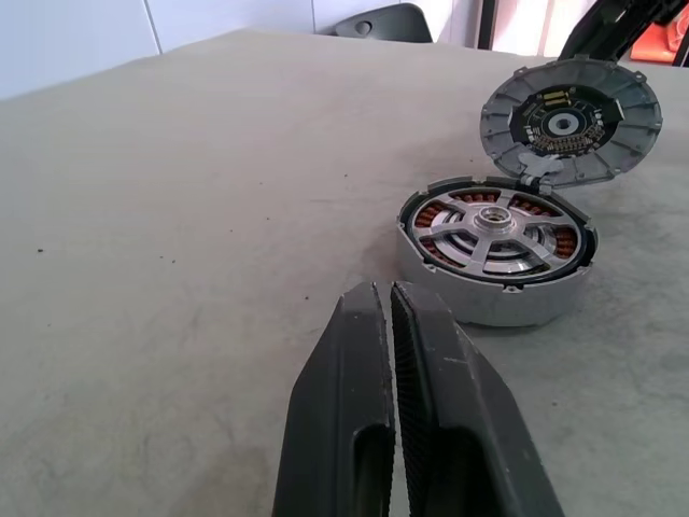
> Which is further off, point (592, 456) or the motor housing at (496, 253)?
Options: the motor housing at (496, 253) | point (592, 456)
the motor housing at (496, 253)
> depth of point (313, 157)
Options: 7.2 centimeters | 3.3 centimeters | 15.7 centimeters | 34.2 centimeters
34.2 centimeters
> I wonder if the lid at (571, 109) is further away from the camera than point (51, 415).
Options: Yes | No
Yes
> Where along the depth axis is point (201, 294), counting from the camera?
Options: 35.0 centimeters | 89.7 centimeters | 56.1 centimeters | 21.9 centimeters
21.9 centimeters
